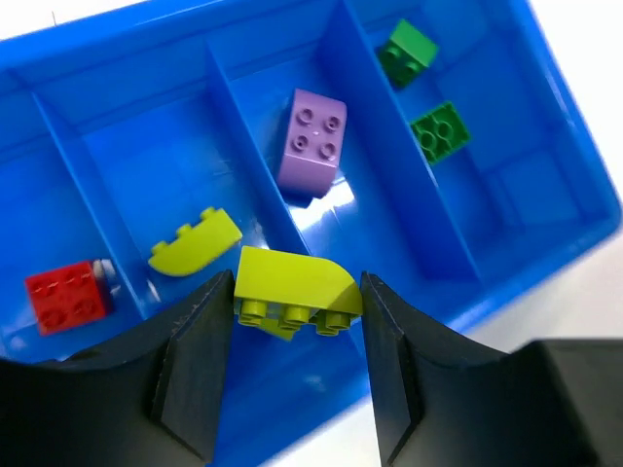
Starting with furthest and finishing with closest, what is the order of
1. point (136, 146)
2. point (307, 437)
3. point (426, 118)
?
1. point (426, 118)
2. point (136, 146)
3. point (307, 437)

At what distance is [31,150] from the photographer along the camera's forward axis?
8.06 inches

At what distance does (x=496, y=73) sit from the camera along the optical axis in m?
0.24

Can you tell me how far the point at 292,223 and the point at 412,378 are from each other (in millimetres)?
125

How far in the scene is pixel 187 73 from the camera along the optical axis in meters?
0.21

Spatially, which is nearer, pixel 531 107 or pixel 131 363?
pixel 131 363

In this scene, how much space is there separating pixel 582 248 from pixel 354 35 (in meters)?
0.17

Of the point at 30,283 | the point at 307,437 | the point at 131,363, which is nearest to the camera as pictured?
the point at 131,363

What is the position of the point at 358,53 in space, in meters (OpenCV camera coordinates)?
(0.025, -0.104, 0.219)

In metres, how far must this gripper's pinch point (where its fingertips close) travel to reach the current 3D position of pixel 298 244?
0.05

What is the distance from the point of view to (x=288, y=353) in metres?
0.23

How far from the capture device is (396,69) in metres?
0.26

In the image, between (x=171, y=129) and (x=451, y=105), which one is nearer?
(x=171, y=129)

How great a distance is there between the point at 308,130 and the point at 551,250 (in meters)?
0.15

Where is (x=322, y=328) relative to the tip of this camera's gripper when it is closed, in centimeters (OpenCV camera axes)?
(1.0, 1.7, -0.7)

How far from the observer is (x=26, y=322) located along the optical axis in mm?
202

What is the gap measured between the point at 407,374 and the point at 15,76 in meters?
0.18

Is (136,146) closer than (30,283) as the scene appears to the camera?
No

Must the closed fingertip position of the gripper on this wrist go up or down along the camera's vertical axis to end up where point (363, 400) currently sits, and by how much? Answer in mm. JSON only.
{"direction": "down", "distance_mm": 55}

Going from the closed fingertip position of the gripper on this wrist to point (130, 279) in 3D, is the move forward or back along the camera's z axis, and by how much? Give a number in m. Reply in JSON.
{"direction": "forward", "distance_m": 0.029}

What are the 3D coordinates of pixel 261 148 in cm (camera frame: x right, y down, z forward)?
(-3.4, -5.4, 24.1)

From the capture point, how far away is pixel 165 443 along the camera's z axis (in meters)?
0.08

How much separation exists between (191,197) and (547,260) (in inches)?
7.98

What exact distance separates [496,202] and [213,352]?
0.798 feet

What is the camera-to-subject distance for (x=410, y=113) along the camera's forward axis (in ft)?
0.90

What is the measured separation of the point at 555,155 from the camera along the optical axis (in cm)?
22.9

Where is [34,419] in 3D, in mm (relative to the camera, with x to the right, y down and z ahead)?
(-35, 23, 47)
